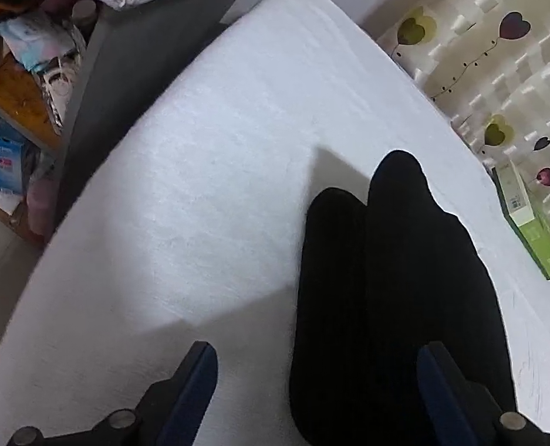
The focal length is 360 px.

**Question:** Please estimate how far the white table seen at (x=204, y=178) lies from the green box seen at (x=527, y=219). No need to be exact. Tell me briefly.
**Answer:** ~56 centimetres

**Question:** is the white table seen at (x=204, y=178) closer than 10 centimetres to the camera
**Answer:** No.

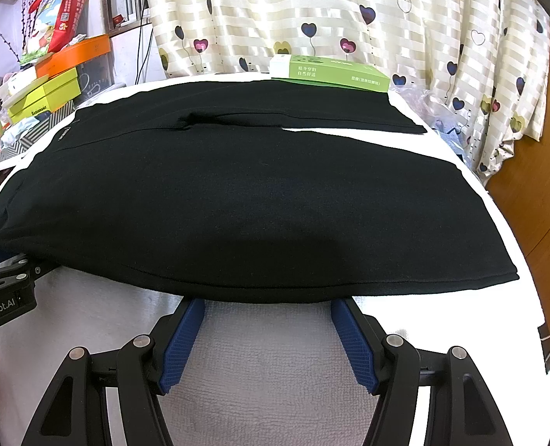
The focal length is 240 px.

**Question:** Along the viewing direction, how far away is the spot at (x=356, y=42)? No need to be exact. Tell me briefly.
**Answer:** Looks like 48 centimetres.

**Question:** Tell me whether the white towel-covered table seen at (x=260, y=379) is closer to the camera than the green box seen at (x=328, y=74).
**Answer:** Yes.

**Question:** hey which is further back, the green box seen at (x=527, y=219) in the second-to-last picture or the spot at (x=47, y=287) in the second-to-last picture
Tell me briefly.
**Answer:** It would be the green box seen at (x=527, y=219) in the second-to-last picture.

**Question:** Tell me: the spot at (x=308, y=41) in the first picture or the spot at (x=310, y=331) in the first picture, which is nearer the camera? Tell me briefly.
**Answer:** The spot at (x=310, y=331) in the first picture is in front.

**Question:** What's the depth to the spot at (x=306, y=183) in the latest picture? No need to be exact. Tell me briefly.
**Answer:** Maybe 17 centimetres.

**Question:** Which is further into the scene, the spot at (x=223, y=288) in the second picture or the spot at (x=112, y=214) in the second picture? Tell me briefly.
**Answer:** Looks like the spot at (x=112, y=214) in the second picture.

